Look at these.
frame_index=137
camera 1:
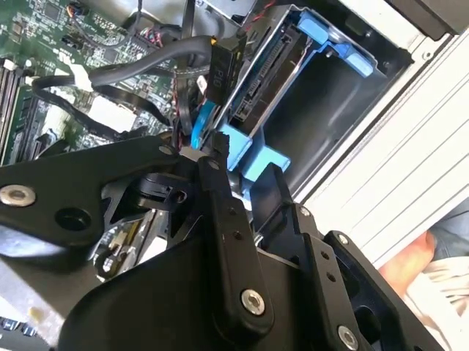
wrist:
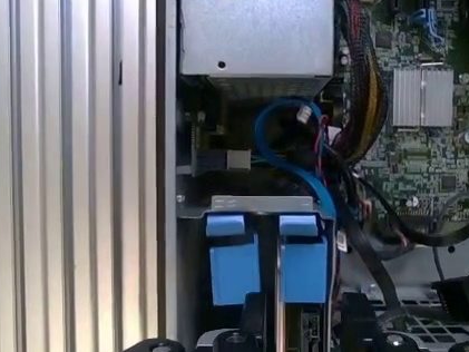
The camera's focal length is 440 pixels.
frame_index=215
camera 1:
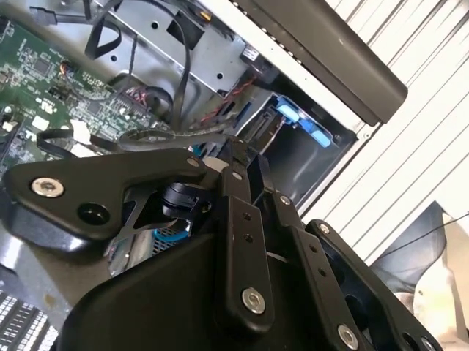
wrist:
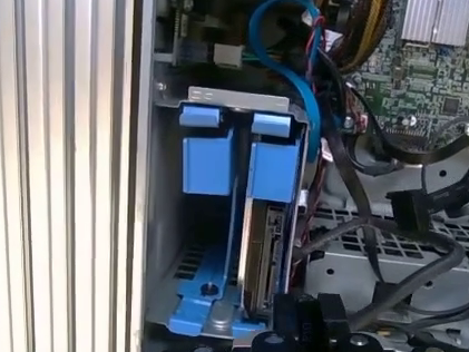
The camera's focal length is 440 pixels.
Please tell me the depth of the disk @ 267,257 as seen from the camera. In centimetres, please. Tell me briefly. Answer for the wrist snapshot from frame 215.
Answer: Somewhere near 21.5 centimeters.
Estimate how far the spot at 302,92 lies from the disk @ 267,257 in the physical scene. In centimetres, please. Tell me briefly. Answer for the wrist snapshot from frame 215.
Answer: About 8.8 centimeters.
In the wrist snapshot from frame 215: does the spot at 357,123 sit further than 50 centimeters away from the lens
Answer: No
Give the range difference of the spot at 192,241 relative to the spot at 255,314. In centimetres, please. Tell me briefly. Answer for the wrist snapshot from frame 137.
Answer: Approximately 6.8 centimeters.
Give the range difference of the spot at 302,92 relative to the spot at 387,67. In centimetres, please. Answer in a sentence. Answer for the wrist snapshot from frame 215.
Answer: I'd say -7.4 centimeters.
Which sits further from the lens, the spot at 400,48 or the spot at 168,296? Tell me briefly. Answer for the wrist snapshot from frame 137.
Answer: Looks like the spot at 400,48.
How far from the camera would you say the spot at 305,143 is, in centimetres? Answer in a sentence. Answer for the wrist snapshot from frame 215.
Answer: The camera is 19.4 centimeters from the spot at 305,143.
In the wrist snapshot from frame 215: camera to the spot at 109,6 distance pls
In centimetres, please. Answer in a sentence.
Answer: I'd say 34.4 centimeters.
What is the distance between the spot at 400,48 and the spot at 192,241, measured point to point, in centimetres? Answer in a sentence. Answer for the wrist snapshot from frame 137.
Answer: They're about 21.8 centimeters apart.
